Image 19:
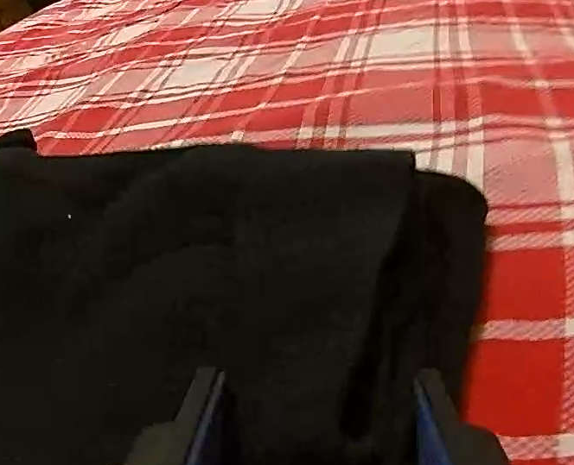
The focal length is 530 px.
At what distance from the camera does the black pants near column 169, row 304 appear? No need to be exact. 161 millimetres
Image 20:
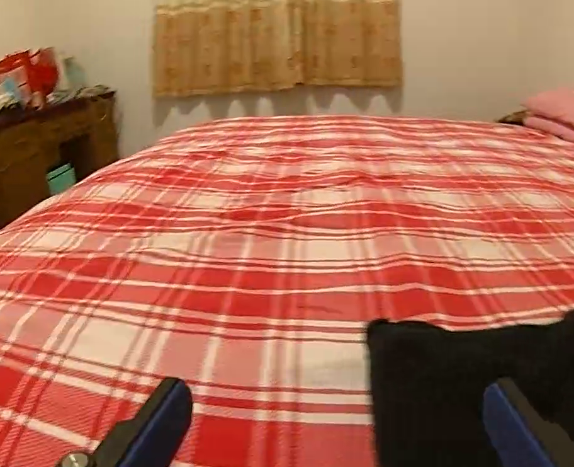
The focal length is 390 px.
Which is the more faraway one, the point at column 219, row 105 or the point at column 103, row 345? the point at column 219, row 105
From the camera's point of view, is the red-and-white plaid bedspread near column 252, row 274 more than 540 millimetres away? no
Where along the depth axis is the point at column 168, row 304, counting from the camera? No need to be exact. 297 millimetres
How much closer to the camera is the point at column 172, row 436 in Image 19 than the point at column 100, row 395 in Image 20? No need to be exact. 118 millimetres
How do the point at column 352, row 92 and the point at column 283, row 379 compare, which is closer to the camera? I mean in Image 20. the point at column 283, row 379
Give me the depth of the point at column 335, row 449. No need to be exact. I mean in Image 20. 182 millimetres
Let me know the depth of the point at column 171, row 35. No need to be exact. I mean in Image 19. 504 millimetres
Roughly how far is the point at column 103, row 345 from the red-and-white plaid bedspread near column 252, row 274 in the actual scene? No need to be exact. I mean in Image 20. 148 millimetres
